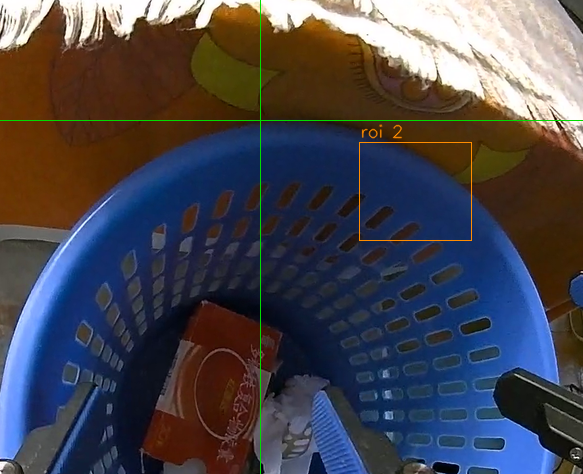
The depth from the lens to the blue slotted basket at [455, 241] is twenty centimetres.
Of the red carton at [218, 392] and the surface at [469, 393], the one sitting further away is the red carton at [218, 392].
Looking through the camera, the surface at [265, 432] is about twenty-nine centimetres away.
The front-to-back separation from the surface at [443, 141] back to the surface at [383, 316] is eleven centimetres.
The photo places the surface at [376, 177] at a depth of nineteen centimetres.
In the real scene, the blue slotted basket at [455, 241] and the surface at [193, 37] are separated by sixteen centimetres, point to point.
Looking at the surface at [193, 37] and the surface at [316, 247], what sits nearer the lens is the surface at [193, 37].
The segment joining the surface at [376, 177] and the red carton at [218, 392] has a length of twenty-one centimetres.
